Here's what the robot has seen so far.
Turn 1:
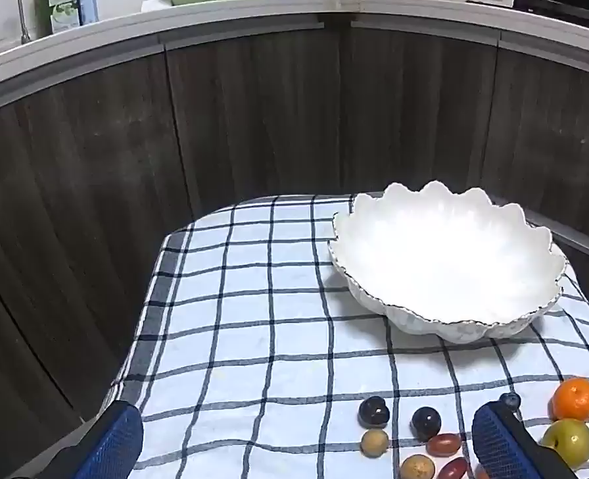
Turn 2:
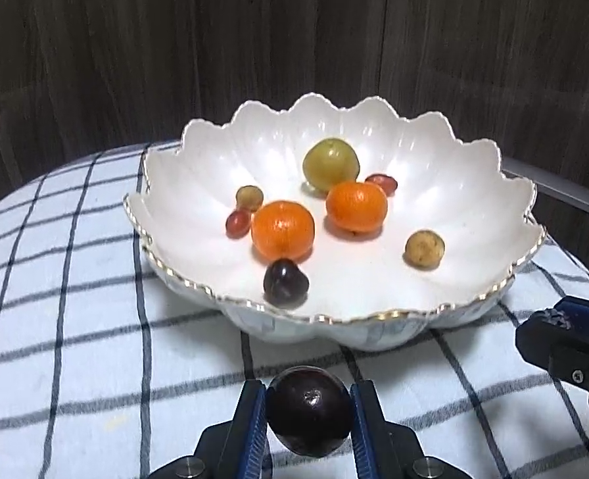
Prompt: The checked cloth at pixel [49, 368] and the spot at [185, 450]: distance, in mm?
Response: About 110 mm

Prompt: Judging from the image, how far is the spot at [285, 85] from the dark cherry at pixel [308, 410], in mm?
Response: About 681 mm

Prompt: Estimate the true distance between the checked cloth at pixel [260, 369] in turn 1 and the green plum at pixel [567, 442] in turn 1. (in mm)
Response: About 293 mm

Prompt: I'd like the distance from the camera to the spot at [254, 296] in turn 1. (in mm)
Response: About 475 mm

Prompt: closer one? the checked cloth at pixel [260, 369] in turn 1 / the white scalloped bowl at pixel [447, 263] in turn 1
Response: The checked cloth

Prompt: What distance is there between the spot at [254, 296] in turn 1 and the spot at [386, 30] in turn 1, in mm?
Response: About 650 mm

